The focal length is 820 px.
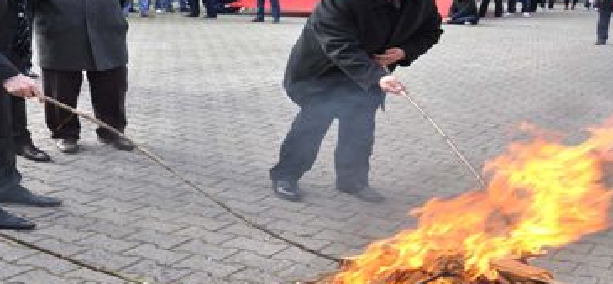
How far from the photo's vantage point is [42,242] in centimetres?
461

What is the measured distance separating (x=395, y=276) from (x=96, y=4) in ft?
13.1

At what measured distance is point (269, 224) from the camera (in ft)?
16.9

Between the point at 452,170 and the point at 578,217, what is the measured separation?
2.78m

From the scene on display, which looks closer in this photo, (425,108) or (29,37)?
(29,37)

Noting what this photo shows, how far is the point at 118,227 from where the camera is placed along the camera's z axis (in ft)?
16.2

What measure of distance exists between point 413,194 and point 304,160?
85cm

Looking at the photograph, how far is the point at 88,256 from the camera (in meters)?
4.45

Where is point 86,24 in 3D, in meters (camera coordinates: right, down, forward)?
(-1.74, -0.93, 6.39)

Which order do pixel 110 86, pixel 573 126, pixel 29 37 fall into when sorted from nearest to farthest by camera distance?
pixel 29 37
pixel 110 86
pixel 573 126

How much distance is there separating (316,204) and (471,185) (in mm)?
1329

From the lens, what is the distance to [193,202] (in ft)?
18.1

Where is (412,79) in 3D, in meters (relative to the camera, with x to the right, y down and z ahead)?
(1.41, -0.84, 11.29)

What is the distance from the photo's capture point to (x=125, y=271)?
4260mm

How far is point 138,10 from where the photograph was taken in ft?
71.4

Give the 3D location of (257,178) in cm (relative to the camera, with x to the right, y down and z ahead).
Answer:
(-37, 28, 620)

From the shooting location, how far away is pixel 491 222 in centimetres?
436

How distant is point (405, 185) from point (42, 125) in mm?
3576

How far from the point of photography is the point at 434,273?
131 inches

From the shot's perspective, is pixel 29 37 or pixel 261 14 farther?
pixel 261 14

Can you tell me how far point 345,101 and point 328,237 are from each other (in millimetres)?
1124

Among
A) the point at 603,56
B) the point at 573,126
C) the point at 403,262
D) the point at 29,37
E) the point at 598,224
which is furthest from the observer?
the point at 603,56

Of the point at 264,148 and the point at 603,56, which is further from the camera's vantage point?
the point at 603,56
